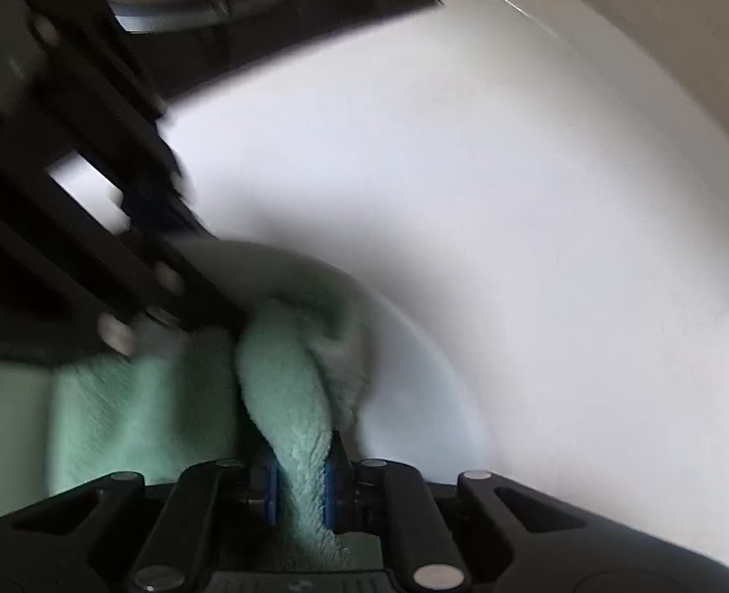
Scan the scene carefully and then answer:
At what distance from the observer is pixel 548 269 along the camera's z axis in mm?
278

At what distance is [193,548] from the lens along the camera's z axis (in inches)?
2.33

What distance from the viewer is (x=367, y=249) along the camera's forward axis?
0.250 metres

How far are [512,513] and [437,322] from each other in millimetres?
171

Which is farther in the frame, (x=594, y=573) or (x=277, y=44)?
(x=277, y=44)

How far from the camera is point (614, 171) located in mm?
341

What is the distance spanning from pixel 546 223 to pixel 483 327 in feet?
0.314

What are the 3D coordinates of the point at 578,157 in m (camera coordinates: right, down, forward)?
(0.167, -0.107, 0.334)

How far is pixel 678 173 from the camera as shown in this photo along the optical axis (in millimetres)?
369

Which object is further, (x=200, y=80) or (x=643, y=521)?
(x=200, y=80)

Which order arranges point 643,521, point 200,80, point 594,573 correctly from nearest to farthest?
point 594,573, point 643,521, point 200,80

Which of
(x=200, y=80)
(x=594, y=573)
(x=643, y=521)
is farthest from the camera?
(x=200, y=80)

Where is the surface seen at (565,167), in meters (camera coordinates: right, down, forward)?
(0.150, -0.095, 0.324)

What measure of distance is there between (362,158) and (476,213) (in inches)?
2.95

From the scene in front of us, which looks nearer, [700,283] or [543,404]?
[543,404]

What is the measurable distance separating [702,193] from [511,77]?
0.219 metres

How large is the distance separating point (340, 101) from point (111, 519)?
0.927 ft

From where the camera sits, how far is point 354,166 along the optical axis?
27.2cm

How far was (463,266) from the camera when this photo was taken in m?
0.261

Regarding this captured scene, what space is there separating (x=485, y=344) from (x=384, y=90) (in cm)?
18.3

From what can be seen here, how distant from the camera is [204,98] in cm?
26.8

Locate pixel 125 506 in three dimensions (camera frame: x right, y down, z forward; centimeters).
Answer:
(-4.0, 3.6, 6.9)

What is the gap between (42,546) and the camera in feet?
0.166
